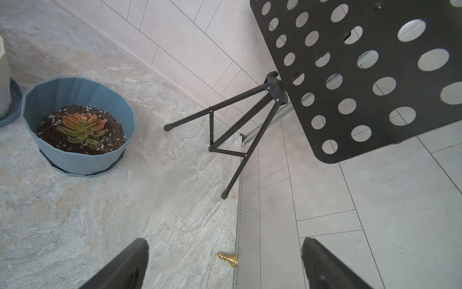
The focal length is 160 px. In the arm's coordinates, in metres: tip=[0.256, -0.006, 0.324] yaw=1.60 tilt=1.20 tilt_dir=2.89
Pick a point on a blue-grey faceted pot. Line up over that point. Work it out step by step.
Blue-grey faceted pot: pixel (53, 94)
Where the gripper would land: (122, 271)
Error right in the picture ≈ -0.197 m
Error up in the picture ≈ 0.211 m
Picture right, in the arm's axes = (cos(yaw), sin(yaw)) = (cos(1.60), sin(1.60)) = (-0.029, 1.000)
Picture up, in the arm's axes = (-sin(yaw), cos(yaw)) = (-1.000, -0.029)
Move = error right · picture right + error up · picture up = -0.197 · (-0.029, 1.000) + 0.211 · (-1.000, -0.029) = (-0.205, -0.203) m
Target = tip + move = (0.256, -0.006) + (-0.205, -0.203) = (0.051, -0.209) m
Length of the move = √((-0.205)² + (-0.203)²) = 0.289 m
Lined up to begin with (within 0.02 m)? 0.289 ≥ 0.02, so no
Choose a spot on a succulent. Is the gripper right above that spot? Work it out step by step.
Succulent: pixel (84, 124)
Where the gripper would land: (122, 271)
Error right in the picture ≈ -0.145 m
Error up in the picture ≈ 0.187 m
Picture right, in the arm's axes = (cos(yaw), sin(yaw)) = (cos(1.60), sin(1.60)) = (-0.029, 1.000)
Picture up, in the arm's axes = (-sin(yaw), cos(yaw)) = (-1.000, -0.029)
Move = error right · picture right + error up · picture up = -0.145 · (-0.029, 1.000) + 0.187 · (-1.000, -0.029) = (-0.183, -0.150) m
Target = tip + move = (0.256, -0.006) + (-0.183, -0.150) = (0.073, -0.156) m
Length of the move = √((-0.183)² + (-0.150)²) = 0.237 m
Lined up (within 0.02 m)? 0.237 ≥ 0.02, so no
